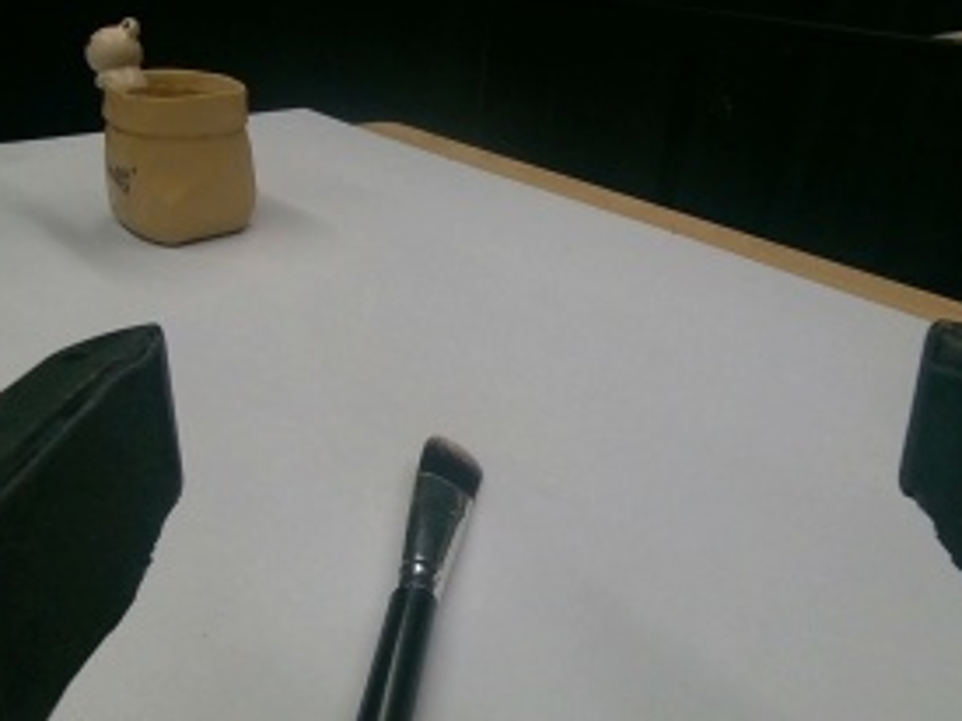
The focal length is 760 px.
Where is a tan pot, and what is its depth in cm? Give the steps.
Location: (176, 152)
Opposite edges: (106, 160), (249, 152)
Size in the image = √((249 − 106)² + (160 − 152)²) = 143 px
Actual size ≈ 7.2 cm
Depth = focal length × actual size / size in the image = 760 × 7.2 / 143 = 38.3 cm
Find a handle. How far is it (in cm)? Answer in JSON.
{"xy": [400, 628], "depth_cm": 18.2}
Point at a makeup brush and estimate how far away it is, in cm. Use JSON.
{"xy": [449, 474], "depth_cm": 23.5}
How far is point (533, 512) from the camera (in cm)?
23.4
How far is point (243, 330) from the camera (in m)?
0.324
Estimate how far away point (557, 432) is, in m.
0.273
